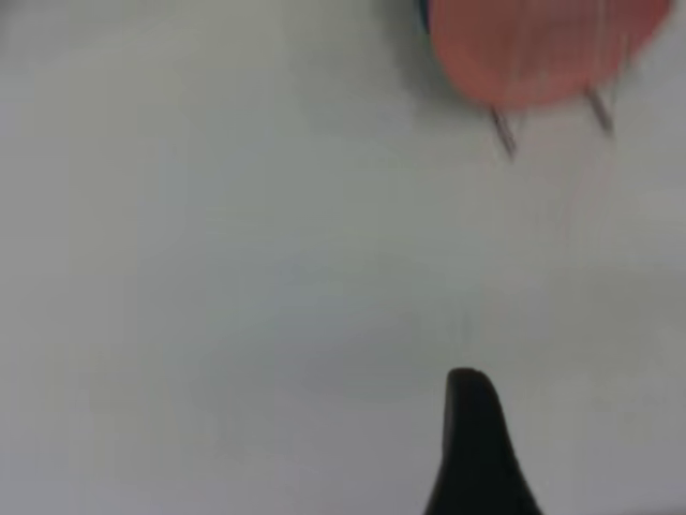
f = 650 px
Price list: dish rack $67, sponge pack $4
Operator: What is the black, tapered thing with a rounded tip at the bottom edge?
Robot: a gripper finger
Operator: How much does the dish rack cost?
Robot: $67
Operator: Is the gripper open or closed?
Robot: can't tell from this view
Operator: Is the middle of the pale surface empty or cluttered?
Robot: empty
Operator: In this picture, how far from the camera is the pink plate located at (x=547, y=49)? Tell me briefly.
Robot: About 54.3 cm from the camera.
